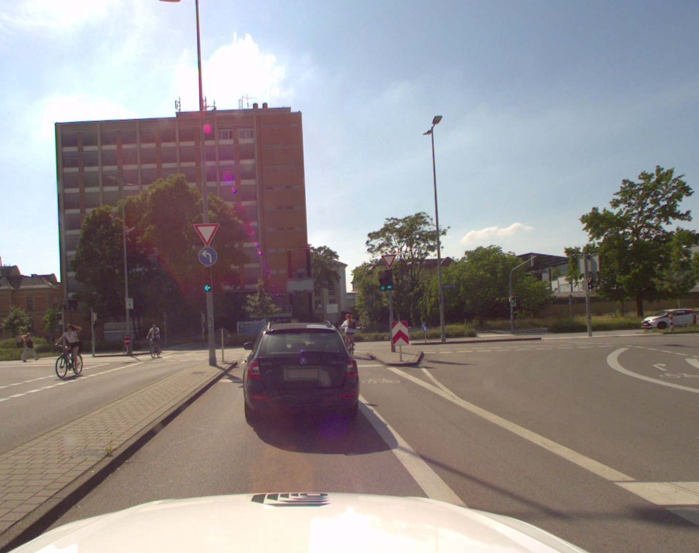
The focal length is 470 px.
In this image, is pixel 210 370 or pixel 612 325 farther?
pixel 612 325

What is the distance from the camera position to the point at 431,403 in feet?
27.5

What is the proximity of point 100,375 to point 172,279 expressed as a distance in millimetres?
38276

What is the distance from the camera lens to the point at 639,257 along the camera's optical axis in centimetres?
4800

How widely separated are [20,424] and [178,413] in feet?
8.31

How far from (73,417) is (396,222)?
64.3 metres

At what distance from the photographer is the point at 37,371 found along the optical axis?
55.6 feet

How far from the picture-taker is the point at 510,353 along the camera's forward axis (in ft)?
57.7

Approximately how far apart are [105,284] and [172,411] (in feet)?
175

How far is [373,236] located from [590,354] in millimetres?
55686

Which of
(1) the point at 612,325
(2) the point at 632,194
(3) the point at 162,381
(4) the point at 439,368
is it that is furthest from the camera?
(2) the point at 632,194

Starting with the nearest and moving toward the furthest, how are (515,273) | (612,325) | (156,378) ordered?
(156,378)
(612,325)
(515,273)

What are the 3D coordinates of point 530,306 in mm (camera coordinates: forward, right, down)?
(48760, 17161, 3067)

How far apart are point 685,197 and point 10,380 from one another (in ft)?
187

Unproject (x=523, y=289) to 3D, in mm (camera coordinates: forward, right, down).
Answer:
(45146, 15265, 1361)

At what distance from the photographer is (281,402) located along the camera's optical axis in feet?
20.1

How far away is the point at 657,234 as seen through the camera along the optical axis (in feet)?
173

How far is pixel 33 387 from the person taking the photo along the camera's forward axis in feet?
37.3

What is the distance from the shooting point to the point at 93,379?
12859 mm

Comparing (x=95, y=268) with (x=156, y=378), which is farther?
(x=95, y=268)

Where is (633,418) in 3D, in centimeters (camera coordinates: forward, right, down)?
(723, 399, 204)

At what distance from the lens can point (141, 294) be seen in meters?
47.4

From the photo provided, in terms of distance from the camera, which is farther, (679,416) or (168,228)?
(168,228)
